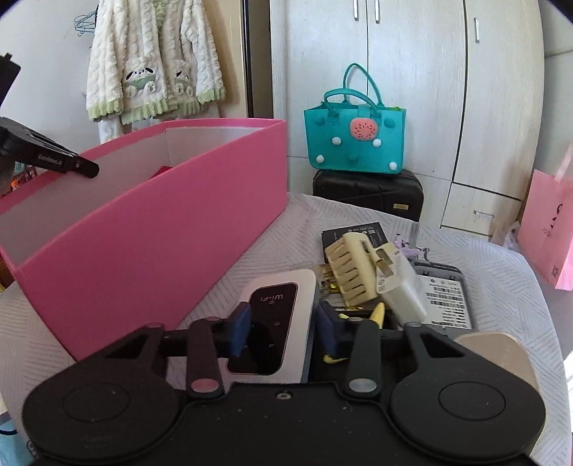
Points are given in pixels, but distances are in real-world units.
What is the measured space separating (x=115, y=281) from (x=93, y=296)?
0.056ft

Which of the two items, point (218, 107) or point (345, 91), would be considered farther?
point (218, 107)

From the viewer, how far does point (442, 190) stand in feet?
2.825

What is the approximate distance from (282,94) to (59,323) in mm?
1002

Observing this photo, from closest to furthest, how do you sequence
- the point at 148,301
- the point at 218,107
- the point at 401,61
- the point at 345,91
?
the point at 148,301
the point at 345,91
the point at 401,61
the point at 218,107

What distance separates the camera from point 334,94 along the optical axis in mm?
572

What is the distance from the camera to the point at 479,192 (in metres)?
0.799

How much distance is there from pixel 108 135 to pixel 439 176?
1.219 meters

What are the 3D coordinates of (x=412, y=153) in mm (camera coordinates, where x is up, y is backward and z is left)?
(340, -836, -466)

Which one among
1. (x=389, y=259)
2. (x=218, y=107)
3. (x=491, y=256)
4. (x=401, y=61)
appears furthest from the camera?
(x=218, y=107)

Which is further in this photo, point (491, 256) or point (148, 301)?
point (491, 256)

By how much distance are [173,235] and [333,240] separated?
0.155m

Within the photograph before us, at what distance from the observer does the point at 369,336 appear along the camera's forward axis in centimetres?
8.0

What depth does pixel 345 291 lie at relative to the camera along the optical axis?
196mm

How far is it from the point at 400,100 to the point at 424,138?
0.514 ft

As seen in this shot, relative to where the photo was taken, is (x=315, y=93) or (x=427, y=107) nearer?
(x=427, y=107)

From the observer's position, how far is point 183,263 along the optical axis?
18.2 centimetres

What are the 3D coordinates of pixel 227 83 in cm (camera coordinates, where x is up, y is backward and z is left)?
(73.3, -100.8, 24.7)

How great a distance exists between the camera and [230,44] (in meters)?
0.894

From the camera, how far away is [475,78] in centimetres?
58.0

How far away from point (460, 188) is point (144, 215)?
103.9 cm

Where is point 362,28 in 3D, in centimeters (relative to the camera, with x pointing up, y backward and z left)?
(73.7, -63.8, -26.8)

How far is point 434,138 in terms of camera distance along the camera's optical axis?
77.2cm
